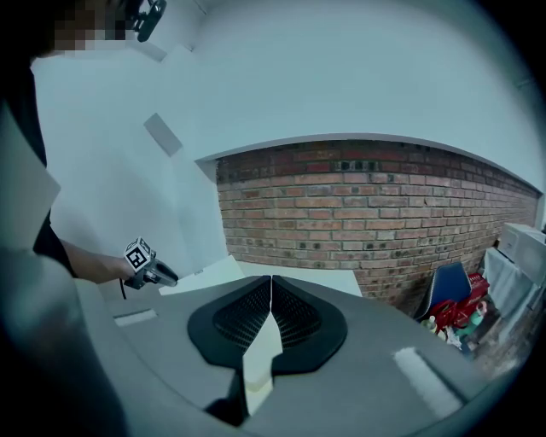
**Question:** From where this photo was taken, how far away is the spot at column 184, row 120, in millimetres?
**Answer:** 494

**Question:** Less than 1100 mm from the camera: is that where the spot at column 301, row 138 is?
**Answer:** Yes.

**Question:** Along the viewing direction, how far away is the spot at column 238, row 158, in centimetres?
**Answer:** 68.2

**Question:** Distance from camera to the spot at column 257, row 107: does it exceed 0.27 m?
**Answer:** Yes.

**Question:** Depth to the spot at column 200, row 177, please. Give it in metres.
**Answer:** 0.651

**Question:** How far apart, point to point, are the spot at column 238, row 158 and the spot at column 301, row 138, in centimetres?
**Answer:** 38.0

